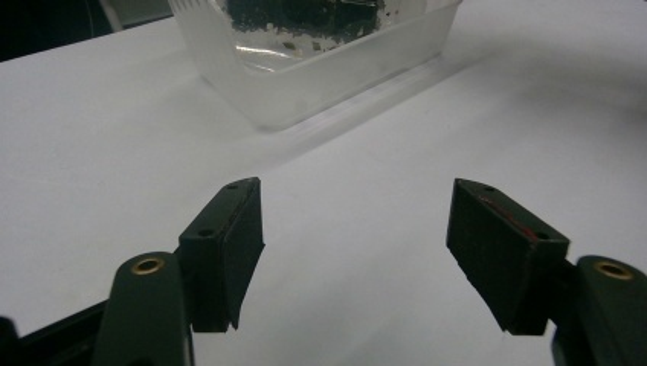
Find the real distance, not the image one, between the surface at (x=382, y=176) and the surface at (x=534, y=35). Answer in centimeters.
28.4 centimetres
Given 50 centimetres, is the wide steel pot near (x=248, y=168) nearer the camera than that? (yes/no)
wide steel pot not found
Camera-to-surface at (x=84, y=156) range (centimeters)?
24.1 centimetres
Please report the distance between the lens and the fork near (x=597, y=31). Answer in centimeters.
not in view
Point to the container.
(x=321, y=75)
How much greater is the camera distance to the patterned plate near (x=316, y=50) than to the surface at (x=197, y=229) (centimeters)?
no patterned plate in view
